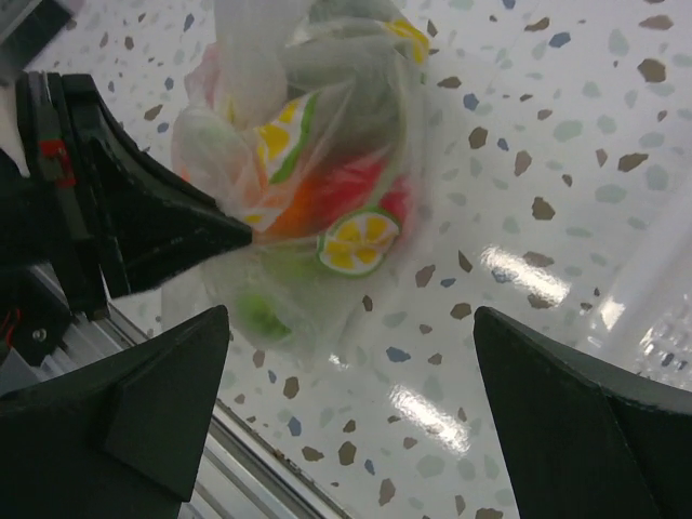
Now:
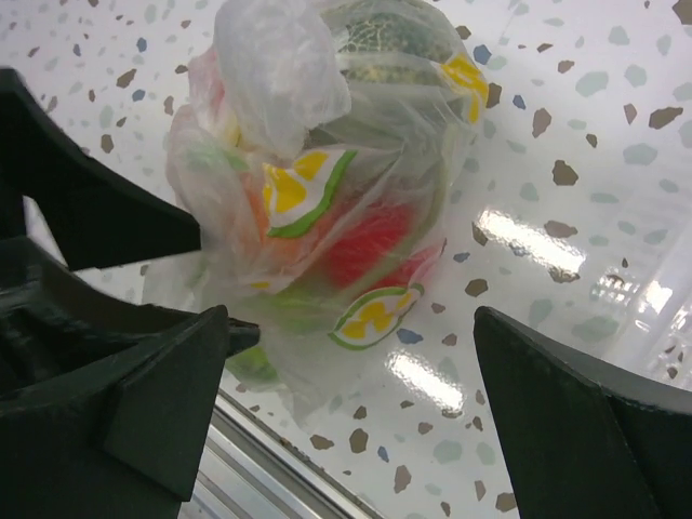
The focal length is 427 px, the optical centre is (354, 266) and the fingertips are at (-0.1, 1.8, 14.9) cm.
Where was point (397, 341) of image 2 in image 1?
[386, 359]
